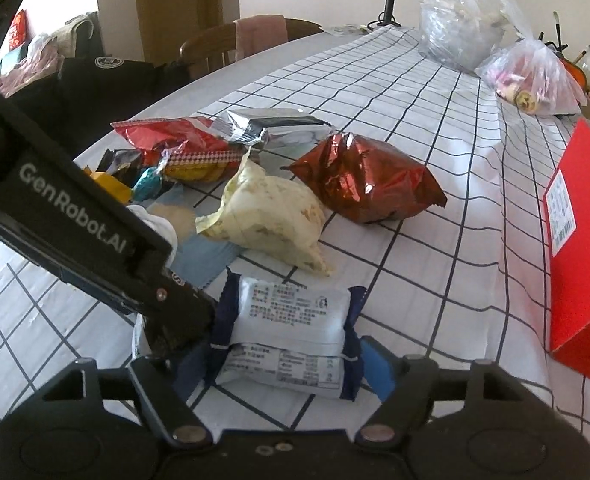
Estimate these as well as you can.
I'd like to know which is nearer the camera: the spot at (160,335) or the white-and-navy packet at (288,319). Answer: The spot at (160,335).
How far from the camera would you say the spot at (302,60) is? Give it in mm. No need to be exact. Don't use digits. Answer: Five hundred fourteen millimetres.
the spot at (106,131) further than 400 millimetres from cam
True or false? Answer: True.
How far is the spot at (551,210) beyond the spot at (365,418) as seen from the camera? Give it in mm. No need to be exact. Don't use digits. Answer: One hundred two millimetres.
